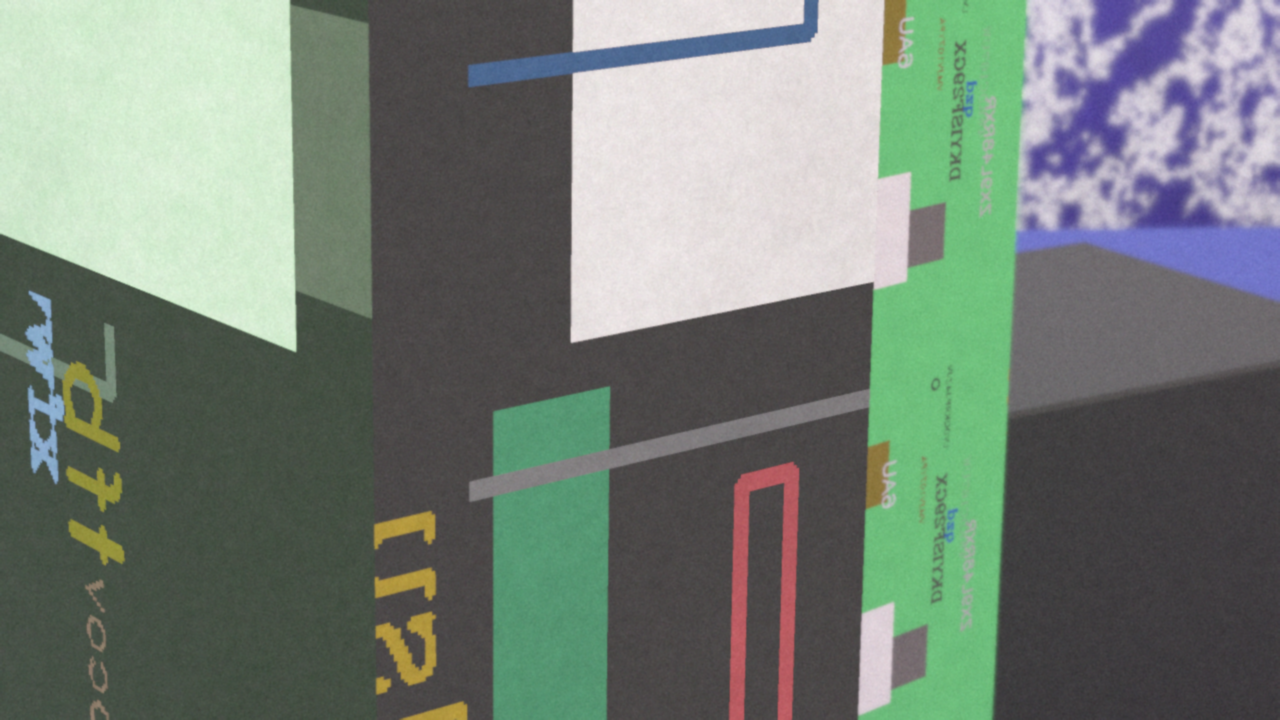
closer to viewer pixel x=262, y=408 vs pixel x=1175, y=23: pixel x=262, y=408
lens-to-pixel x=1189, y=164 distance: 463.0 centimetres
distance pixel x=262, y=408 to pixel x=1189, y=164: 448.2 centimetres
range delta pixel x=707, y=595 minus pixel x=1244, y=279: -54.3 centimetres
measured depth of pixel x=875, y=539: 37.5 centimetres
